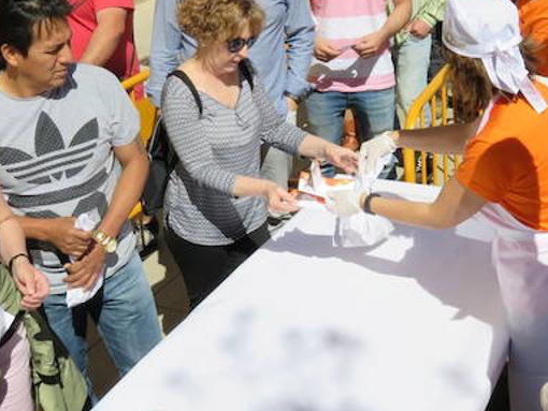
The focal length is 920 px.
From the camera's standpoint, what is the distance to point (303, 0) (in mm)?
4319

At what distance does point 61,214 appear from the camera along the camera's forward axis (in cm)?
312

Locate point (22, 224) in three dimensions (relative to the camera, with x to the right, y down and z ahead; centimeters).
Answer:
(-82, 6, 300)

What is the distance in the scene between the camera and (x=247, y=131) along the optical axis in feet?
11.0

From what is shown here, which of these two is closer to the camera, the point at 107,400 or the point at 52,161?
the point at 107,400

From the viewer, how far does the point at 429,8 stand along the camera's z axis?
547cm

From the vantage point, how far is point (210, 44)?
314 cm

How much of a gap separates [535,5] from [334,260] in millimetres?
1808

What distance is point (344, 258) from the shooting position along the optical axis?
321 centimetres

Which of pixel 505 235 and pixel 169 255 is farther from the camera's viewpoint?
pixel 169 255

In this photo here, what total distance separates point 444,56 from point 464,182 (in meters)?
4.17

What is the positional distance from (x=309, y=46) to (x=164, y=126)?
4.49 ft

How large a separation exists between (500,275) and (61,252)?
1454 mm

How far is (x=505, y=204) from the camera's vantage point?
9.35 feet

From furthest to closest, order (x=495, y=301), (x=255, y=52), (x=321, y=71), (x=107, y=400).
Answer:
1. (x=321, y=71)
2. (x=255, y=52)
3. (x=495, y=301)
4. (x=107, y=400)

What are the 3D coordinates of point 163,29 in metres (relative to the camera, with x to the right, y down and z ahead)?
(-0.48, -0.77, 3.97)

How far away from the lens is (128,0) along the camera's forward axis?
177 inches

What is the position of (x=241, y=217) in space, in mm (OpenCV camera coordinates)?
(-121, 41, 3409)

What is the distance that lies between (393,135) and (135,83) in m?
1.58

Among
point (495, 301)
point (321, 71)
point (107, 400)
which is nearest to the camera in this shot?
point (107, 400)

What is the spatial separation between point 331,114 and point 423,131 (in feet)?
5.33

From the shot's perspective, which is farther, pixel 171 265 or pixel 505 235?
pixel 171 265

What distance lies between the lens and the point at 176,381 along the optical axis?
255cm
